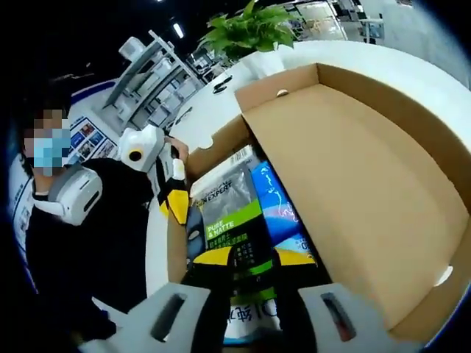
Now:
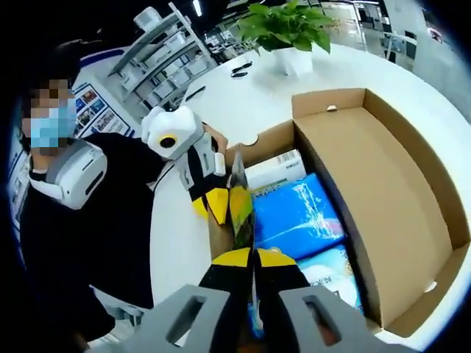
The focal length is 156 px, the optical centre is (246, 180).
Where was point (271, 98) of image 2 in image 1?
hidden
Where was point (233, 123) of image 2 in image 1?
hidden
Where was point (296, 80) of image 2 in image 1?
hidden
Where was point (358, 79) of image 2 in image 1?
hidden
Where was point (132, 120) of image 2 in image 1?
hidden
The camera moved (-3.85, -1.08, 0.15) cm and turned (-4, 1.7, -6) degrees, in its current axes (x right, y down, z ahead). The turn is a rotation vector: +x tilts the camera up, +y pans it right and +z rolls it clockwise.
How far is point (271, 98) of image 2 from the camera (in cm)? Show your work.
Same point in image 1: hidden, so can't triangulate
Depth by eye ≈ 41.4 cm
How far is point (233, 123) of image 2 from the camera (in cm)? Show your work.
Same point in image 1: hidden, so can't triangulate
Depth by eye ≈ 43.2 cm
